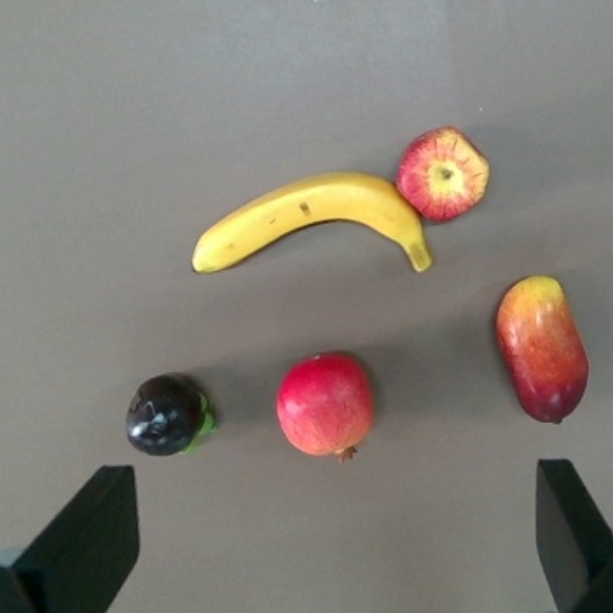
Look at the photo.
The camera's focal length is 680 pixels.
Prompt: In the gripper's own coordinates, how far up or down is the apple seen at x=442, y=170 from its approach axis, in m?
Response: up by 0.070 m

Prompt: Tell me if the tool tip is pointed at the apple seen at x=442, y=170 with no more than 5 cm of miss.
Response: no

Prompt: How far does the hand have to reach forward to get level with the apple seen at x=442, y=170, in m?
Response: about 0.337 m

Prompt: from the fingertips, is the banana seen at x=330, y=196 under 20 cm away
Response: no

